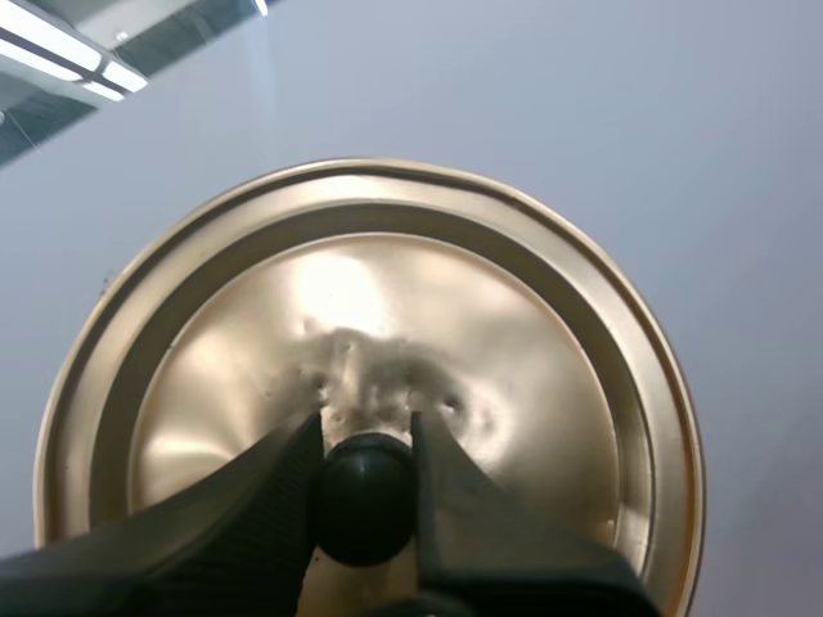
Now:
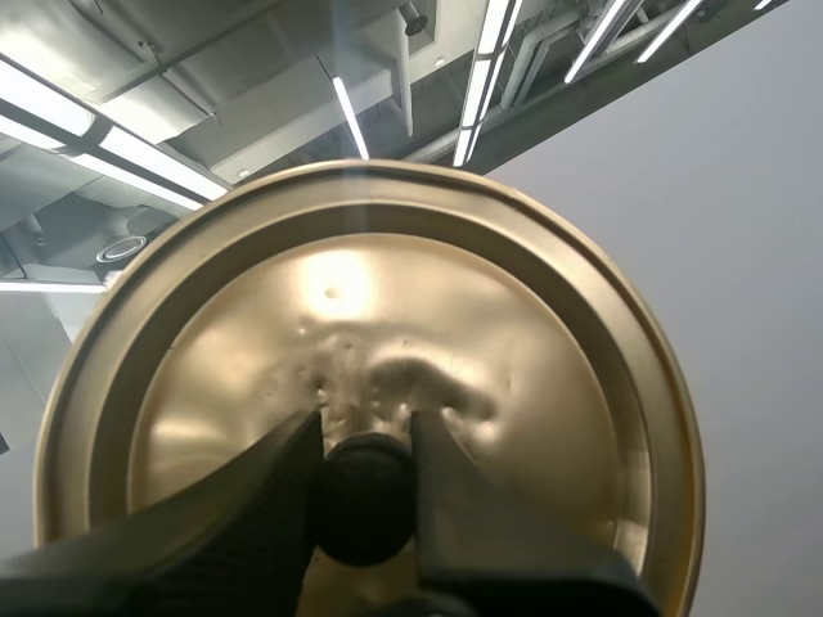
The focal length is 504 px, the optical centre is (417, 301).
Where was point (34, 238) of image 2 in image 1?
out of view
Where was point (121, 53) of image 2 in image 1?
out of view
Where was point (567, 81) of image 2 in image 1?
out of view
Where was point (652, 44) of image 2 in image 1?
out of view
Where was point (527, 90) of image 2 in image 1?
out of view
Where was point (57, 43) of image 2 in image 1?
out of view
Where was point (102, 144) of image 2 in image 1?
out of view
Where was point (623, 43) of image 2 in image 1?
out of view
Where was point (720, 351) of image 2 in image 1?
[636, 188]
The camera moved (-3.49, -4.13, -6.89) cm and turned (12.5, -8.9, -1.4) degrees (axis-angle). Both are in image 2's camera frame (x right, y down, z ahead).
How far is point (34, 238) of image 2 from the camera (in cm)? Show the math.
In image 1: out of view, so can't triangulate
Estimated depth ≈ 281.8 cm
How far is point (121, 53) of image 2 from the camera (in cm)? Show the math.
In image 1: out of view, so can't triangulate
Estimated depth ≈ 205.4 cm
